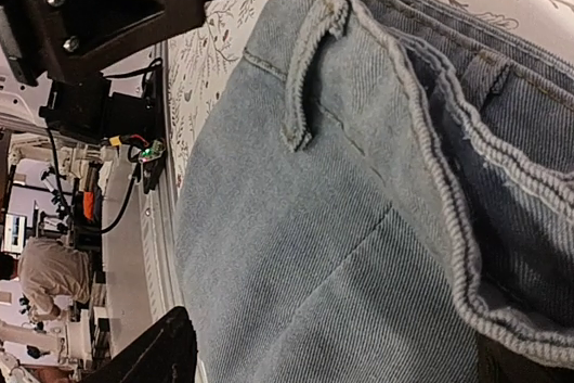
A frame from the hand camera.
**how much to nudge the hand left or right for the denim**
0.7 inches to the right

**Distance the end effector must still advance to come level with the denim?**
Approx. 0.6 inches

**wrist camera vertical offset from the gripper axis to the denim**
1.5 inches up

